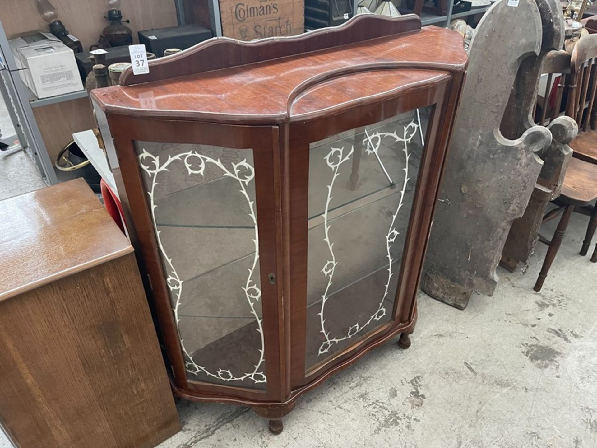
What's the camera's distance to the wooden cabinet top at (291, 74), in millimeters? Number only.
1614

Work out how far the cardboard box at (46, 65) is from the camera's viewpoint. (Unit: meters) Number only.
2.397

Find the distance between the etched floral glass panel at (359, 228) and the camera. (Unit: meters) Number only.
1.867

